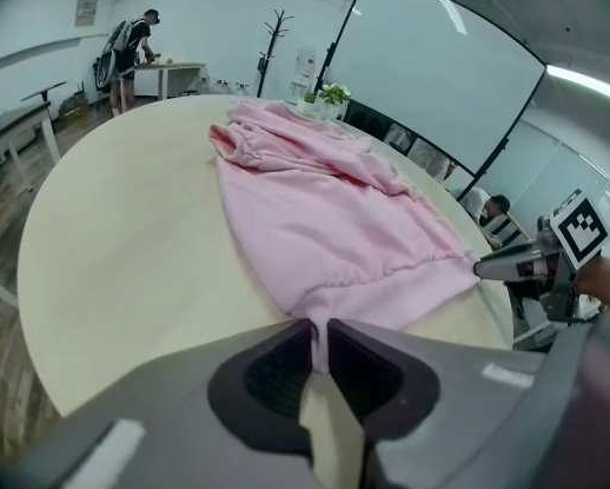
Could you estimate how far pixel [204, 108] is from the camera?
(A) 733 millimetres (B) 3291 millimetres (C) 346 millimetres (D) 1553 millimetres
(C) 346 millimetres
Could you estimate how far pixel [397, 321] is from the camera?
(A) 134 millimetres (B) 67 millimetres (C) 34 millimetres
(A) 134 millimetres
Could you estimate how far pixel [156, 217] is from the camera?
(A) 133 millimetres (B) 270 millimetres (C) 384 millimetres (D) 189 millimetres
(A) 133 millimetres
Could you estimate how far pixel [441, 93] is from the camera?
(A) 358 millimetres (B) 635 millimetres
(B) 635 millimetres
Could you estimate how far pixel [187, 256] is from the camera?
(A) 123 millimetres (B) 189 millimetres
(A) 123 millimetres
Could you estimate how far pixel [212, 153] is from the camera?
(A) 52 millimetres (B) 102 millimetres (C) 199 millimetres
(C) 199 millimetres
